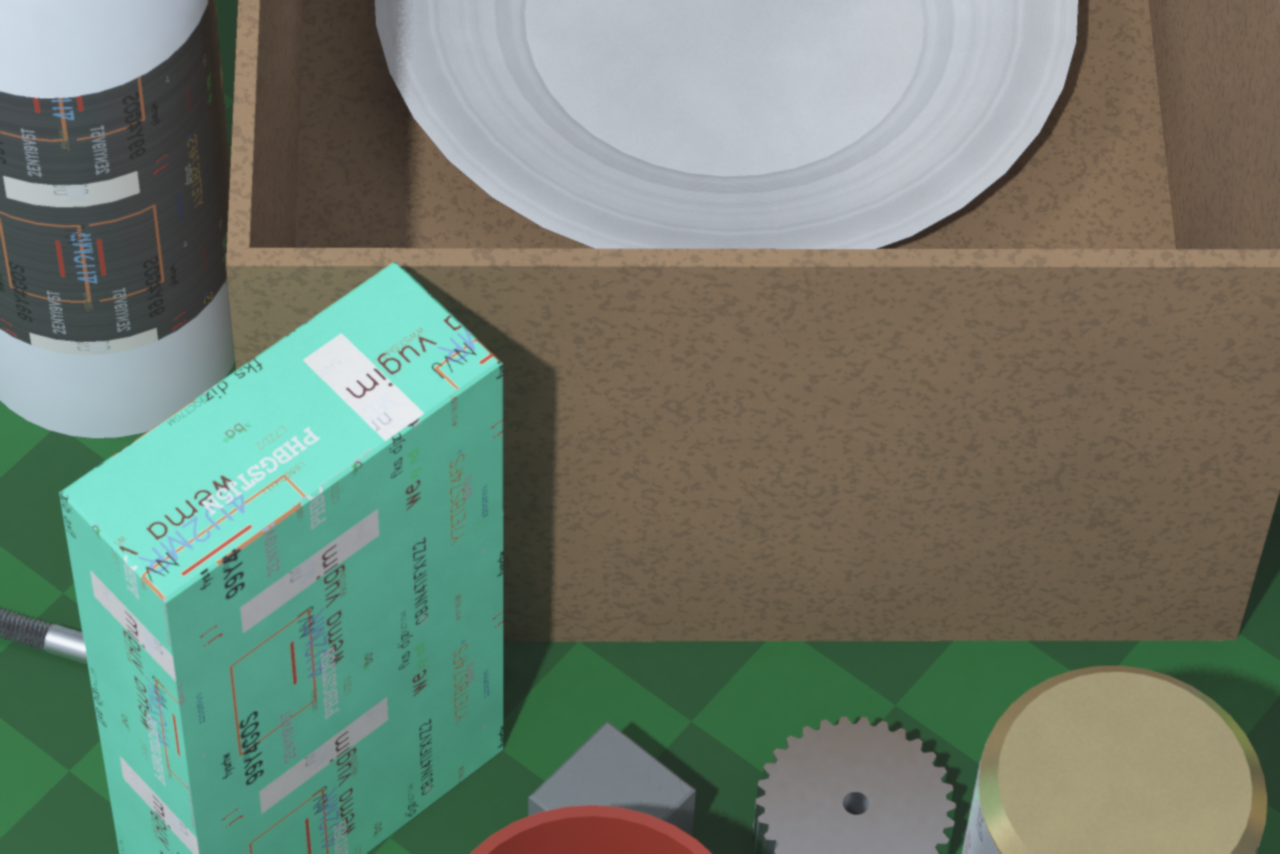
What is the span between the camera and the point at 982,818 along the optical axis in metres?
0.937

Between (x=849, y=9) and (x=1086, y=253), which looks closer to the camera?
(x=1086, y=253)

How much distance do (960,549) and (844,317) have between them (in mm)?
110

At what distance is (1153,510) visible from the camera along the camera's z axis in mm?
1047

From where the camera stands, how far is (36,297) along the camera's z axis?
1075 mm

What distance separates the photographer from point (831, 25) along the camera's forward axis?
1.206 meters

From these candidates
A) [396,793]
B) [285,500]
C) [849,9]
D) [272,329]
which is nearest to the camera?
[285,500]

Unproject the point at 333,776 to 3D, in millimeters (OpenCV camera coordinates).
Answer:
(-75, 86, 1012)

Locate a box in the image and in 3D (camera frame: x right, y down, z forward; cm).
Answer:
(301, 588), at (-7.7, 3.7, 93.2)

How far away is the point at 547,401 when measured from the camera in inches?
39.39

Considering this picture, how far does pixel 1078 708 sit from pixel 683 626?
169 millimetres

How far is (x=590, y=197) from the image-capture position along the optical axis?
1157 millimetres

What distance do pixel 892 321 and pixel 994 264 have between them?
1.23 inches

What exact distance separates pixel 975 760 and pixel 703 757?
7.1 centimetres

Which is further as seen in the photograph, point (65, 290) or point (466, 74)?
point (466, 74)

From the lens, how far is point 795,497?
3.407ft

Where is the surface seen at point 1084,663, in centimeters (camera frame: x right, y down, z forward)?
(11.8, 6.3, 109.6)

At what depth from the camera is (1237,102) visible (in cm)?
107.1
